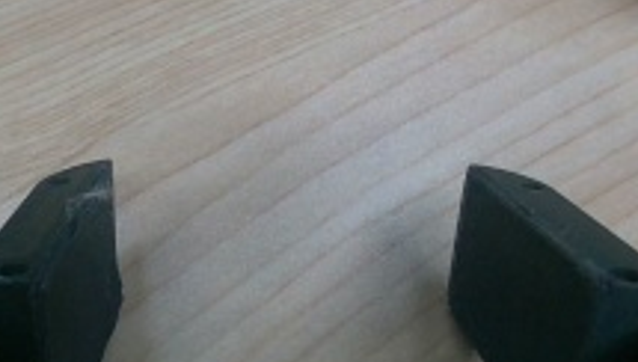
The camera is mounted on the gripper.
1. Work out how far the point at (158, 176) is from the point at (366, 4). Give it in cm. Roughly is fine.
roughly 6 cm
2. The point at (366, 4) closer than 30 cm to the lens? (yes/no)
yes
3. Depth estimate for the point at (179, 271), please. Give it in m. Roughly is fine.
The point at (179, 271) sits about 0.10 m away.
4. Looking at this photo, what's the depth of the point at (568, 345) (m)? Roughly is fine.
That's 0.07 m.
